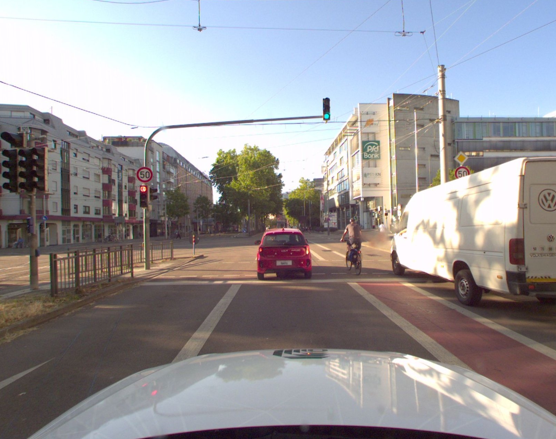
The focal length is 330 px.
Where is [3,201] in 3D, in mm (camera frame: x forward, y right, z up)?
(42197, -32716, 2098)

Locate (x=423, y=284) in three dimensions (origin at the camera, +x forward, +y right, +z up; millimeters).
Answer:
(8488, 3806, -1683)

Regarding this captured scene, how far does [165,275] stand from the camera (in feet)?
36.8

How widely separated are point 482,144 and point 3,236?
250ft

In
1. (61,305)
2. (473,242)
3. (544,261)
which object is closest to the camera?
(544,261)

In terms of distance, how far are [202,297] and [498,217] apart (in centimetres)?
592

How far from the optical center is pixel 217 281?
9.67 m

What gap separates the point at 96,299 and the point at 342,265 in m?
8.37

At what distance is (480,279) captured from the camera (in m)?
5.75

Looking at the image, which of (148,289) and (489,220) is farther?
(148,289)

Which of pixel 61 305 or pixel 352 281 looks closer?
pixel 61 305

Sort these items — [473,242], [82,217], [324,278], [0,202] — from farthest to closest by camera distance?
[82,217] > [0,202] > [324,278] > [473,242]

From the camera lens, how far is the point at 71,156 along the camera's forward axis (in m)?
50.5

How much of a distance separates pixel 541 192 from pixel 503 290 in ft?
5.32

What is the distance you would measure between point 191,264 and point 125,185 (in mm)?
61559

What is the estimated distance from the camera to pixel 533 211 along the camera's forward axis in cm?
481

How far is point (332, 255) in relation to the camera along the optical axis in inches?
673

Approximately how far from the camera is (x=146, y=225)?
78748mm

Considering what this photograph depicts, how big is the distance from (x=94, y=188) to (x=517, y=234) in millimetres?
62170

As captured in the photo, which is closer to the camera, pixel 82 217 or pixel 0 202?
pixel 0 202

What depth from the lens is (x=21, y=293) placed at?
27.9 feet

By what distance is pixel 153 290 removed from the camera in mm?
8558

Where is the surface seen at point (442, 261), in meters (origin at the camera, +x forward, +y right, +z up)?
(7.17, 3.66, -0.92)
